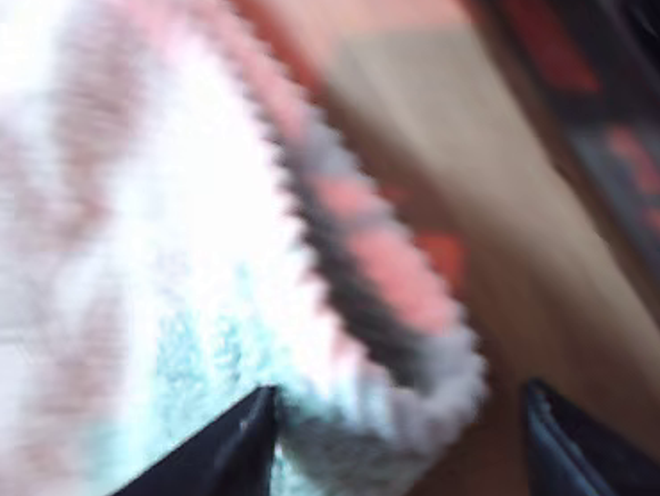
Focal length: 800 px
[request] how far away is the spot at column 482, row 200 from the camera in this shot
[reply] about 142 mm
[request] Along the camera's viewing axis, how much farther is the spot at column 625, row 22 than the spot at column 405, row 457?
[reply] about 682 mm
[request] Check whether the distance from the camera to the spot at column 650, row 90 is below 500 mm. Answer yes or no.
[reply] no
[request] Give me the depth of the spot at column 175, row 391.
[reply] about 164 mm
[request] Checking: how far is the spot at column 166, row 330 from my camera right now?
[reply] about 166 mm
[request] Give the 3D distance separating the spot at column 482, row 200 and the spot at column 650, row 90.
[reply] about 742 mm
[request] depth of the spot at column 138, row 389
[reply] about 173 mm
